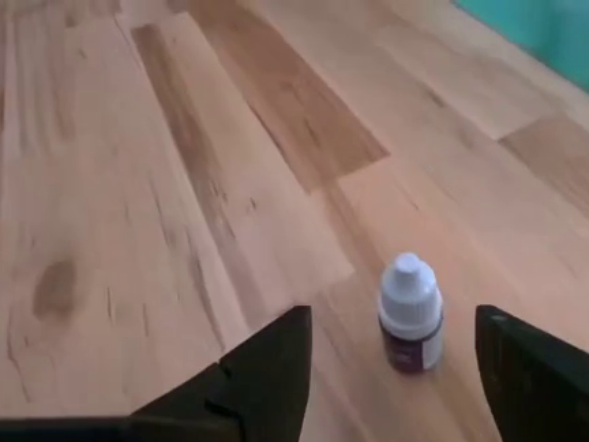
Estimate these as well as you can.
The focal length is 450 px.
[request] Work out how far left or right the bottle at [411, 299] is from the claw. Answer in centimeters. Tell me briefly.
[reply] About 0.3 cm to the right, I think.
